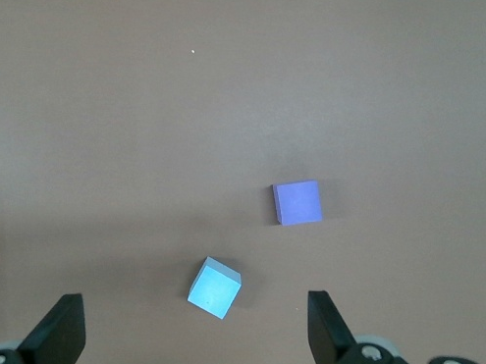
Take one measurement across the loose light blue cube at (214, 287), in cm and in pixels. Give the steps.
Real span ≈ 6.6 cm
Edge pixels: (195, 277), (235, 298)
Span in the image = √((235 − 195)² + (298 − 277)²) = 45 px
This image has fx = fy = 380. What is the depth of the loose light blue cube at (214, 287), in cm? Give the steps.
Distance from the camera = focal length × real span / span in the image = 380 × 6.6 / 45 = 55.7 cm
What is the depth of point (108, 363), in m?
0.618
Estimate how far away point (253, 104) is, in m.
0.619
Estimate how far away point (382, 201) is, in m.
0.614
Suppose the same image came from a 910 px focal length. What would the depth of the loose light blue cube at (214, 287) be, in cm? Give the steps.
Distance from the camera = focal length × real span / span in the image = 910 × 6.6 / 45 = 133.5 cm
